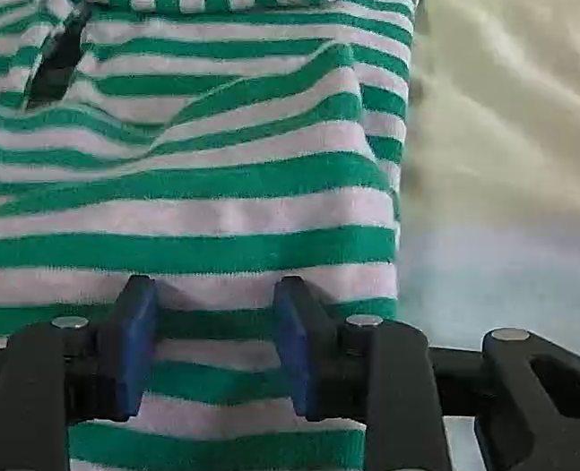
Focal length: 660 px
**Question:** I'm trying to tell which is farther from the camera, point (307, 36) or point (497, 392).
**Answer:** Point (307, 36)

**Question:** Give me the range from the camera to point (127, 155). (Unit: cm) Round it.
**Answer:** Around 20 cm

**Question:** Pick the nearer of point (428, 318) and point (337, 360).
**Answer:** Point (337, 360)

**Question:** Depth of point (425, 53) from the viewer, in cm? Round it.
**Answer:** Around 26 cm

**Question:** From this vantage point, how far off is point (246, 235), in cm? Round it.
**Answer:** Around 17 cm

